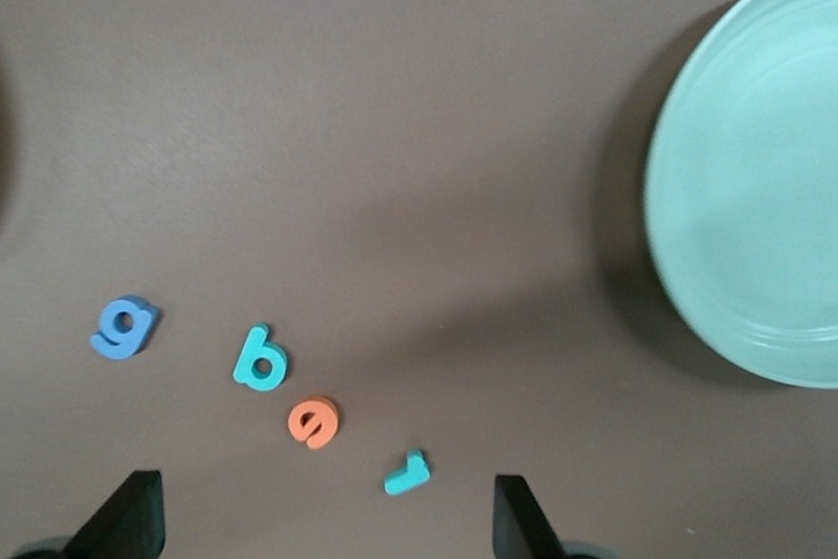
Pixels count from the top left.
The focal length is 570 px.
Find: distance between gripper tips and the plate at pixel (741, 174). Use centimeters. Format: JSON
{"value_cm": 24.4}
